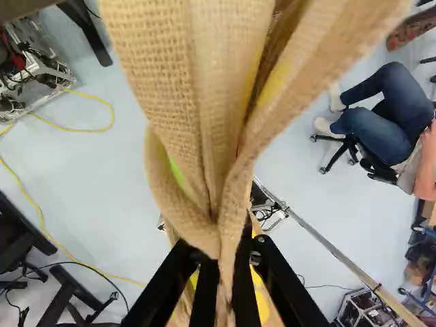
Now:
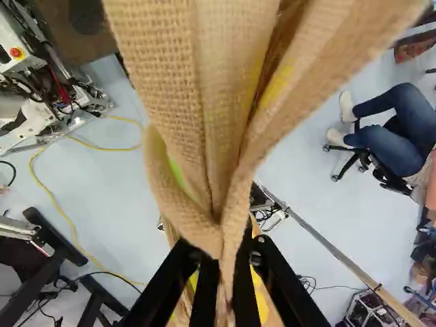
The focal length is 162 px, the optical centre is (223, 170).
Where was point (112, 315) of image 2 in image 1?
[84, 308]
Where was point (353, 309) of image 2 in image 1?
[345, 310]
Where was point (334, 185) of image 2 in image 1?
[322, 178]
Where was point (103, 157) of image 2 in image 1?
[70, 139]
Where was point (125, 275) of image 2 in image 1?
[98, 267]
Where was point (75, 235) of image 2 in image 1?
[42, 222]
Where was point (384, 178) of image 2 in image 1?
[372, 167]
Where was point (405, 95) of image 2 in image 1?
[393, 75]
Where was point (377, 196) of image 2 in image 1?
[368, 192]
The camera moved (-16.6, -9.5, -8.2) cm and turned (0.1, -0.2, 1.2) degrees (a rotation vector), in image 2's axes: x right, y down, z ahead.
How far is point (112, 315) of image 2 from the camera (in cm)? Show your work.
In image 1: (84, 308)
Lens distortion: too large to triangulate
Depth by eye ≈ 148.4 cm
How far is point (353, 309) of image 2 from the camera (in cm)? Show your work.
In image 1: (345, 310)
Lens distortion: too large to triangulate
Depth by eye ≈ 229.6 cm
